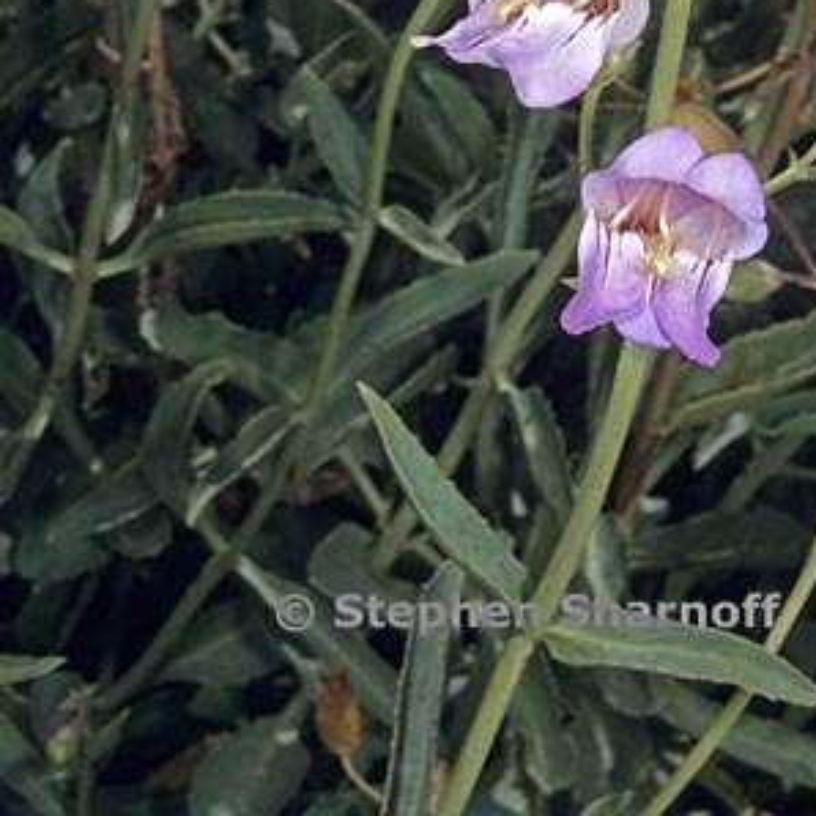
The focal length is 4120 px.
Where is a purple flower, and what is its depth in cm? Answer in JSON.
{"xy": [664, 242], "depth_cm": 47.6}
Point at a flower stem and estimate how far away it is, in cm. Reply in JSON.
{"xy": [669, 56], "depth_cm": 47.1}
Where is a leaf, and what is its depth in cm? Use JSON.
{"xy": [683, 658], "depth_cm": 50.2}
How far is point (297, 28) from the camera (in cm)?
67.1
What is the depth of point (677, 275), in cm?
47.7
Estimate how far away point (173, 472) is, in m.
0.610
